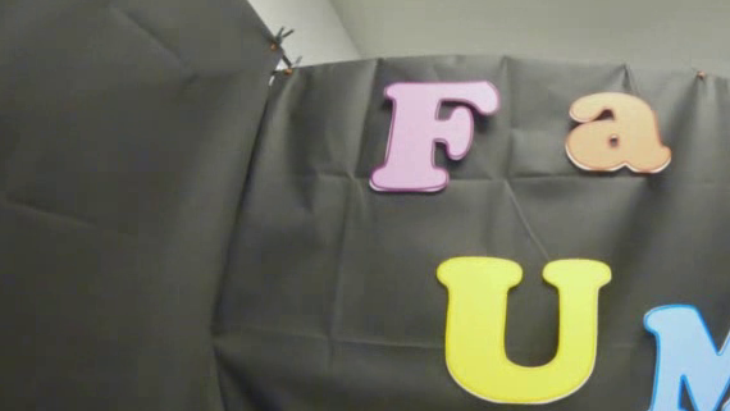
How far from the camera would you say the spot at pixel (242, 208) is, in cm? Approximately 105.5 cm.
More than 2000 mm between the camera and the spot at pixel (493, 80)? no
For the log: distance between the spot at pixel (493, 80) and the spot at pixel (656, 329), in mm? roughly 822 mm
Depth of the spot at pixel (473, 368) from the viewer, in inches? It's roughly 27.4 in from the lens.
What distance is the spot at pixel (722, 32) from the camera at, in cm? Its depth is about 155.8 cm.
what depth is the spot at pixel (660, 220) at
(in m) 0.725 m.
